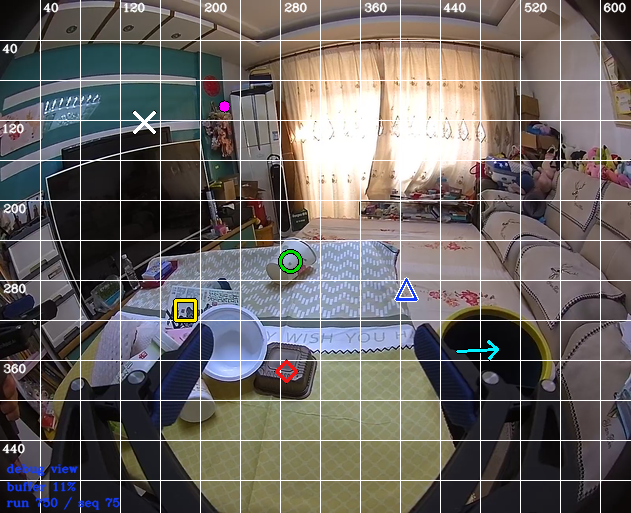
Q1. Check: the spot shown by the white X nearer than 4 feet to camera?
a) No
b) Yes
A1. a)

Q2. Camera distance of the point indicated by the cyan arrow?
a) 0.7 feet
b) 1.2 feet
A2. b)

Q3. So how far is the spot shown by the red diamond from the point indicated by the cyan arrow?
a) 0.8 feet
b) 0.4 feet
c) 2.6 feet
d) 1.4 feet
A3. d)

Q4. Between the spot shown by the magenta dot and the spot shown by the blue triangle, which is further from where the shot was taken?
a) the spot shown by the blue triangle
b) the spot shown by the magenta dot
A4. b)

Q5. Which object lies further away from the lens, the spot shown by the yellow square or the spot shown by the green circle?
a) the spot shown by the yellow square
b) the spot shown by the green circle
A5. b)

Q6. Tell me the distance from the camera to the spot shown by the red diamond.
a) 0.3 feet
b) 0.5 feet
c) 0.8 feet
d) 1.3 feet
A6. c)

